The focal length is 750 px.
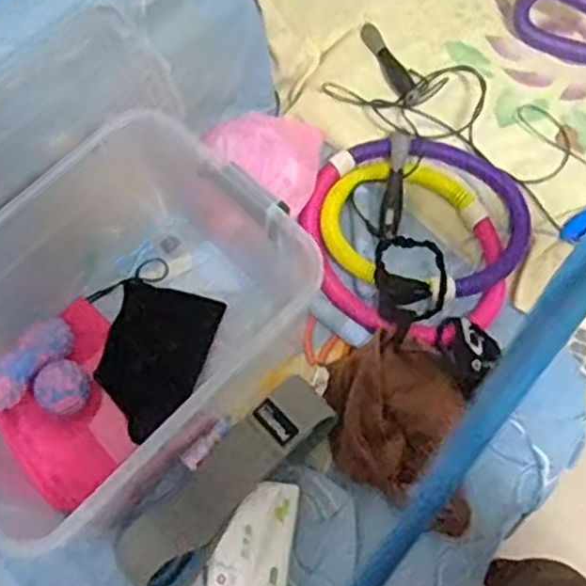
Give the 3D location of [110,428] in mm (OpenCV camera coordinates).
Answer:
(-234, 173, 953)

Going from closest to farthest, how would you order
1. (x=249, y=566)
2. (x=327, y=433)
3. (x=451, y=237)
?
(x=249, y=566), (x=327, y=433), (x=451, y=237)

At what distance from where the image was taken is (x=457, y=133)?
1090 mm

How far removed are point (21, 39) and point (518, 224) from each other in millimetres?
687

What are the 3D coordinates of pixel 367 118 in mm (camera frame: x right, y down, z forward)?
(111, -261, 1113)

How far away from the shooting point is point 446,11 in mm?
1193

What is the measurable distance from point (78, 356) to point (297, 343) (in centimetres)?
29.4

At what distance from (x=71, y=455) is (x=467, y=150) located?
688 mm

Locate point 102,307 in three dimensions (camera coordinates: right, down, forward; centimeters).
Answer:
(-26.3, 2.0, 102.9)

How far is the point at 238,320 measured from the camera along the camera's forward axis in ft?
3.385

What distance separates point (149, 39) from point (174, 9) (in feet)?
0.167

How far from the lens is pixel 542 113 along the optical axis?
112.6cm

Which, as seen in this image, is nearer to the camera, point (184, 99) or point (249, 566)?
point (249, 566)

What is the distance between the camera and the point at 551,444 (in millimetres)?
951

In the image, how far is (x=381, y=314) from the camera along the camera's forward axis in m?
0.995

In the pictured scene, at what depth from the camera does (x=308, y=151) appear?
1065 mm

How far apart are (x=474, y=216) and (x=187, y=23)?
47.2 cm

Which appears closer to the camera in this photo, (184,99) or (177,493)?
(177,493)

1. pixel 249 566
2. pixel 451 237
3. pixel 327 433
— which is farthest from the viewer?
pixel 451 237

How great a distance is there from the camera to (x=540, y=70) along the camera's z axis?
1.153 metres

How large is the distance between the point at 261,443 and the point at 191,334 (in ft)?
0.599

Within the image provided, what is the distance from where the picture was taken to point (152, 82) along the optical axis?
975 mm

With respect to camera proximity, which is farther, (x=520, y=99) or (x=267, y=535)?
(x=520, y=99)
